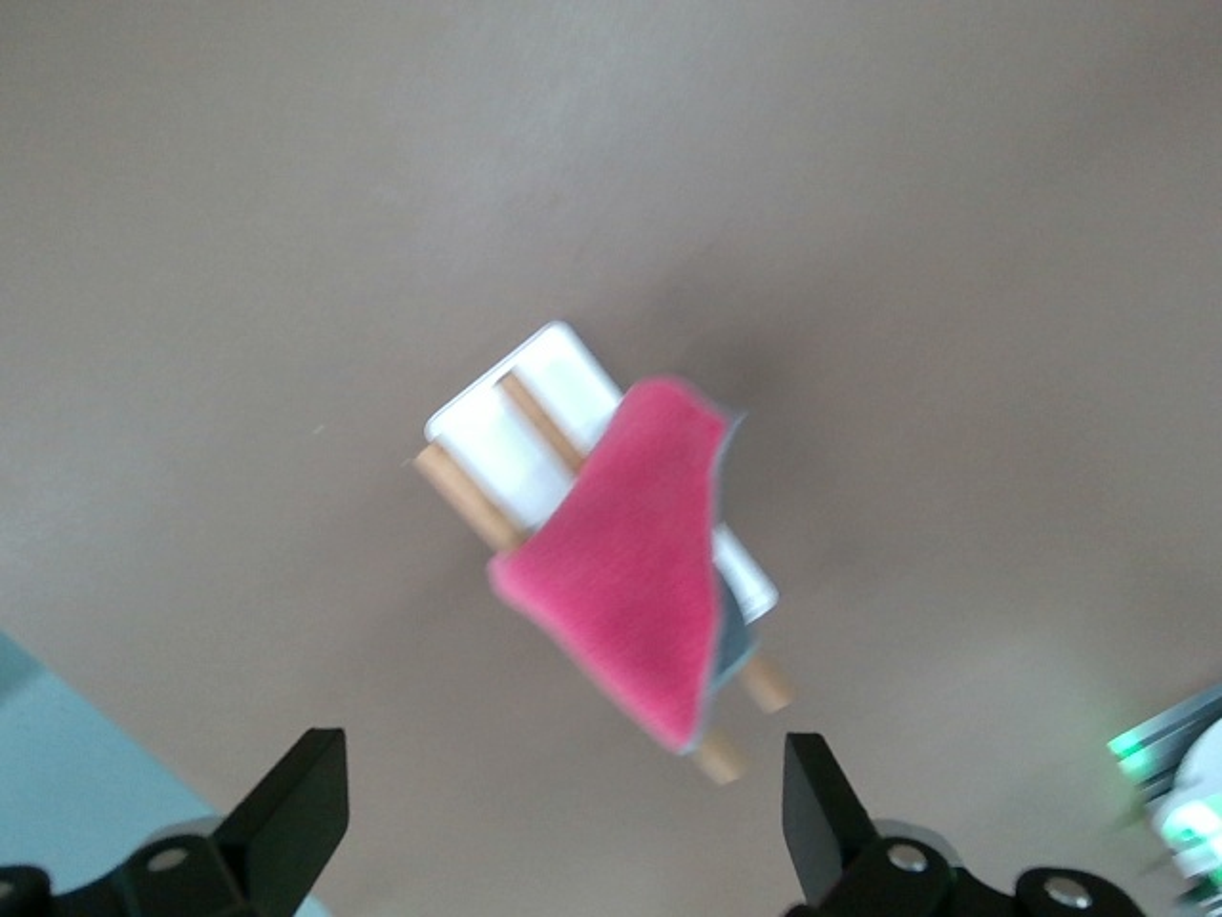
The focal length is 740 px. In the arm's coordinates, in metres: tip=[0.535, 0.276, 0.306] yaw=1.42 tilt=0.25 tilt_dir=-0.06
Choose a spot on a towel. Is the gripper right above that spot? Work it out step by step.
Towel: at (642, 572)
Going straight down, the gripper lands at: (583, 462)
Offset right in the picture ≈ 0.025 m
Offset up in the picture ≈ -0.038 m
Picture right, in the arm's axes = (cos(yaw), sin(yaw)) = (cos(1.42), sin(1.42)) = (0.150, 0.989)
Picture up, in the arm's axes = (-sin(yaw), cos(yaw)) = (-0.989, 0.150)
Move = offset right × picture right + offset up × picture up = 0.025 × (0.150, 0.989) + (-0.038) × (-0.989, 0.150) = (0.041, 0.019) m
New position = tip + move = (0.535, 0.276) + (0.041, 0.019) = (0.576, 0.295) m
Length of the move = √(0.041² + 0.019²) = 0.045 m
Lined up (within 0.02 m)? 0.045 ≥ 0.02, so no
